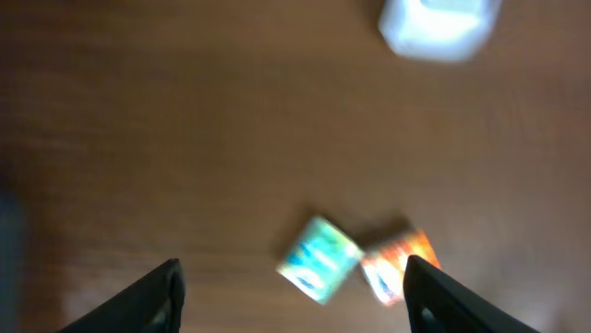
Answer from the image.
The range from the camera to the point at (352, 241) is 31.6 cm.
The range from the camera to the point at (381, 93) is 35.1 cm.
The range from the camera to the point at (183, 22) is 35.8 cm.
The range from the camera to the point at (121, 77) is 35.6 cm.
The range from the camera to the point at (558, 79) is 34.8 cm.
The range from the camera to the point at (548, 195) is 34.2 cm.
